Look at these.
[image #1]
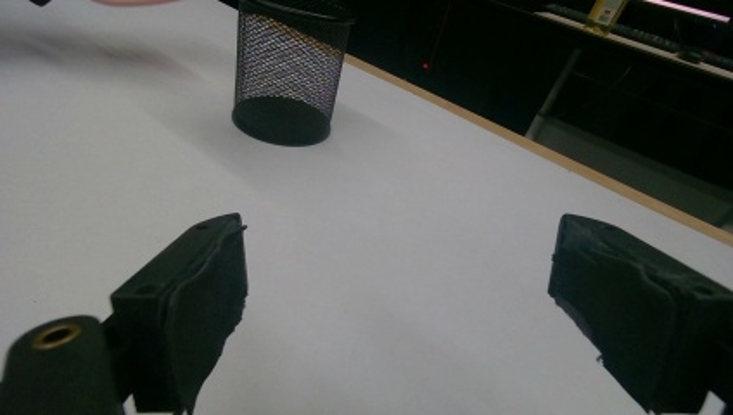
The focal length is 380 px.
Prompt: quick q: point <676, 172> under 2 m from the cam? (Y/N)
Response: Y

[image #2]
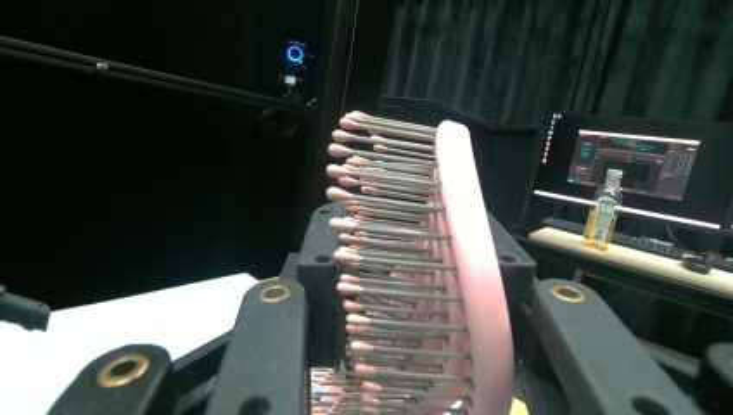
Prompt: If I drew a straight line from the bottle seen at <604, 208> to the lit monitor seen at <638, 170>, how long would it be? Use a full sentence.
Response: Taking depth into account, the bottle seen at <604, 208> and the lit monitor seen at <638, 170> are 0.38 m apart.

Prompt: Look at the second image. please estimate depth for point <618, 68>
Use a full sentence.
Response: Looking through the camera, point <618, 68> is about 1.73 m away.

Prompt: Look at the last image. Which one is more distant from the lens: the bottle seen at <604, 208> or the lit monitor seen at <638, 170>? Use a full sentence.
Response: Between the lit monitor seen at <638, 170> and the bottle seen at <604, 208>, the one that lies farther from the camera is the lit monitor.

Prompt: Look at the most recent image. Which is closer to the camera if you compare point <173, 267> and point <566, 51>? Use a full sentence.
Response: In the depth comparison of point <173, 267> and point <566, 51>, the closer one is point <173, 267>.

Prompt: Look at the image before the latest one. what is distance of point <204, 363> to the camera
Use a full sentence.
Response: From the look of it, point <204, 363> is 0.07 m from the camera.

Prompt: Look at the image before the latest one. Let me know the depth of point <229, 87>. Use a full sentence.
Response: The z-distance from the camera to point <229, 87> is 0.36 m.

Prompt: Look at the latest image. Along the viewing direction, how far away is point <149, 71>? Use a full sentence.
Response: From where the picture was taken, point <149, 71> is about 1.06 m away.

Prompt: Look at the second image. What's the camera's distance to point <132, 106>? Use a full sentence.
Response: Along the camera's viewing axis, point <132, 106> is 1.11 m out.

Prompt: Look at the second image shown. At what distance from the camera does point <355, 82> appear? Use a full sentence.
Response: Point <355, 82> sits 1.50 m from the camera.

